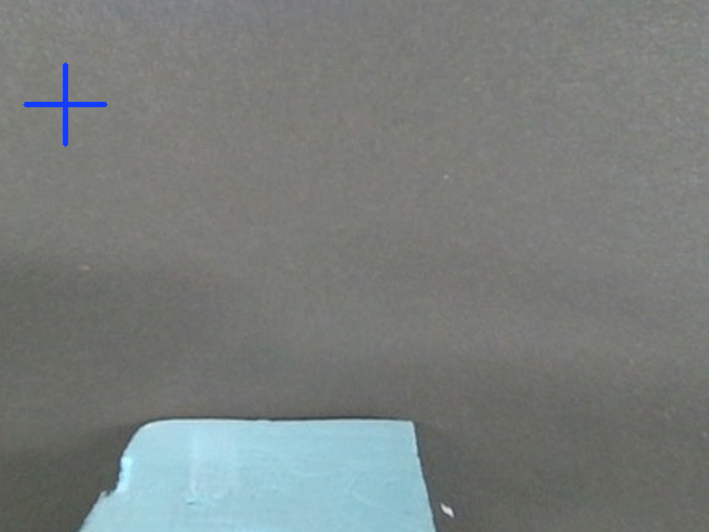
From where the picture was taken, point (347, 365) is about 164 millimeters away.
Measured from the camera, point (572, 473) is 168 millimeters away.
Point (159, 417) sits 163 millimeters from the camera.
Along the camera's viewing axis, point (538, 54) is 156 millimeters out.
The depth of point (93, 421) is 163 millimeters.
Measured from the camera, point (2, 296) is 158 millimeters away.
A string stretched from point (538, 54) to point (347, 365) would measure 78 millimeters.
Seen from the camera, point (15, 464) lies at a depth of 164 millimeters.
